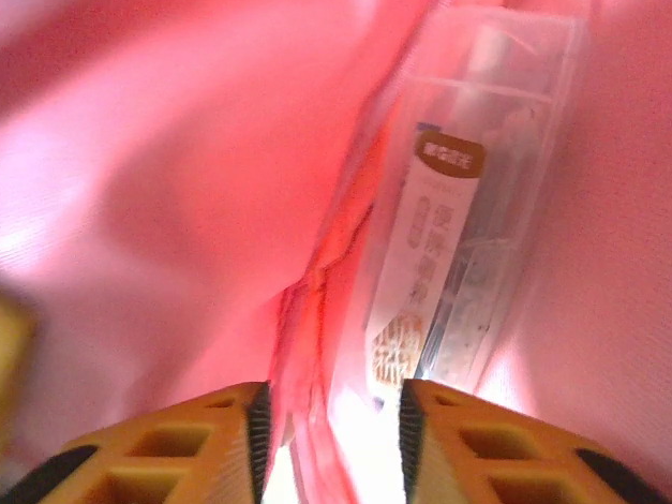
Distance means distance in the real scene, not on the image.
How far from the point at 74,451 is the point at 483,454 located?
6.6 centimetres

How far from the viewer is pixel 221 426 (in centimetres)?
7.1

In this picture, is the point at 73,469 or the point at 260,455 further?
the point at 260,455

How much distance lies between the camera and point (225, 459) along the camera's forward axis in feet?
0.214

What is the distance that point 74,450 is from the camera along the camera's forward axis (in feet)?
0.206

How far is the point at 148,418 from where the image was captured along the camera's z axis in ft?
0.240

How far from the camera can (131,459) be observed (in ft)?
0.199

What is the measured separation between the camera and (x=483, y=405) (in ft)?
0.255

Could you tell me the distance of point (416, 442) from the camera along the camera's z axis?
0.273 feet

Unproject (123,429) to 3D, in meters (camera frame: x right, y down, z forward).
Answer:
(-0.035, 0.029, 0.069)

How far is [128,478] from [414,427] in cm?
5.2

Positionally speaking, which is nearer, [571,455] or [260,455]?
[571,455]

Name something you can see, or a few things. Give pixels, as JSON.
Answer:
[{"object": "printed label", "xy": [453, 230]}]

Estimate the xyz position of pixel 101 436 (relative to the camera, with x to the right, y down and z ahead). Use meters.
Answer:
(-0.038, 0.030, 0.067)

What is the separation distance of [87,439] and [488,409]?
6.8 centimetres

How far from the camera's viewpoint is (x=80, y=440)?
66 millimetres

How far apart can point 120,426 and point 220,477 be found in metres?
0.021
